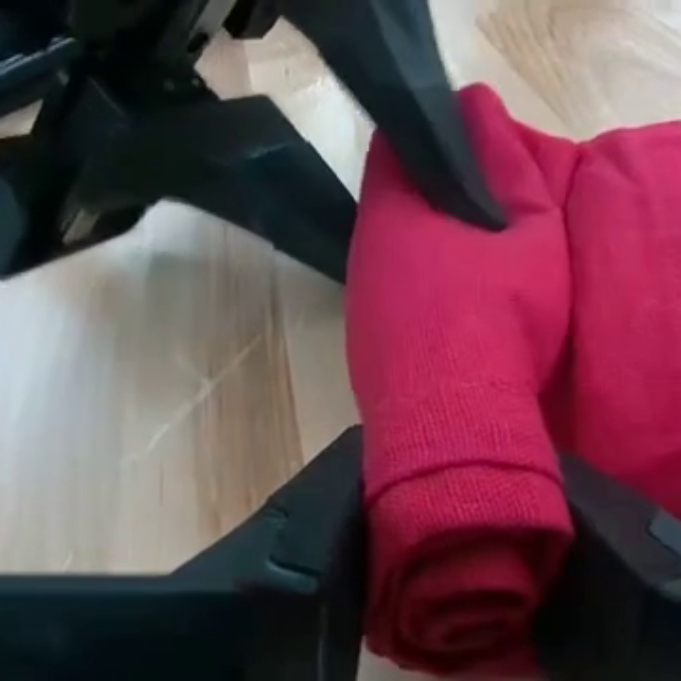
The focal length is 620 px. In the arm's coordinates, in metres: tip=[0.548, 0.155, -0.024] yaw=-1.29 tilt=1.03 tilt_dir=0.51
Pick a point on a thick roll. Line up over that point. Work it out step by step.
Thick roll: at (462, 360)
Spot straight below the gripper: (446, 445)
Gap right in the image ≈ 0.010 m
Gap up in the image ≈ -0.002 m
Image right, in the arm's axes = (cos(yaw), sin(yaw)) = (cos(-1.29), sin(-1.29)) = (0.277, -0.961)
Image up, in the arm's axes = (-sin(yaw), cos(yaw)) = (0.961, 0.277)
Move = gap right · image right + gap up · image up = 0.010 · (0.277, -0.961) + (-0.002) · (0.961, 0.277) = (0.001, -0.010) m
Goal = tip + move = (0.548, 0.155) + (0.001, -0.010) = (0.549, 0.145) m
Distance to move = √(0.001² + (-0.010)²) = 0.010 m
Already lined up (within 0.02 m)? 0.010 < 0.02, so yes
